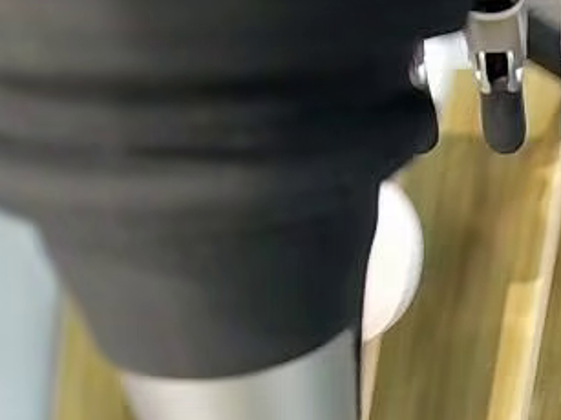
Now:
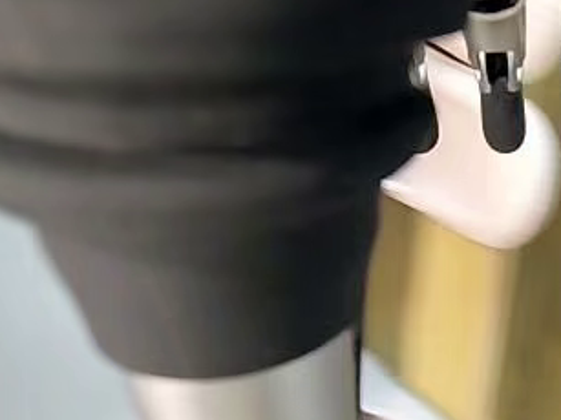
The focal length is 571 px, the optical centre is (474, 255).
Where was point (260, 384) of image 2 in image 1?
on the gripper
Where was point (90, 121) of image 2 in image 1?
on the gripper
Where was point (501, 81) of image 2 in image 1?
on the gripper
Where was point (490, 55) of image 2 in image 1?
on the gripper
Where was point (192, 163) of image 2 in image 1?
on the gripper
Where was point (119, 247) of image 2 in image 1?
on the gripper
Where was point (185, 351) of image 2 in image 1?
on the gripper
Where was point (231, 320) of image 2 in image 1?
on the gripper
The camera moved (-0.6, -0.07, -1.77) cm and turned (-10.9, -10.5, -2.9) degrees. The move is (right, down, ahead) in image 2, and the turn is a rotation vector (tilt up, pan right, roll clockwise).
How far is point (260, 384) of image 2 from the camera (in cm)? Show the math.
Match in image 1: it moves with the camera, so can't triangulate
Depth by eye ≈ 6.3 cm
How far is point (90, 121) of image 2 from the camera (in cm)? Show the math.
Match in image 1: it moves with the camera, so can't triangulate
Depth by eye ≈ 4.8 cm
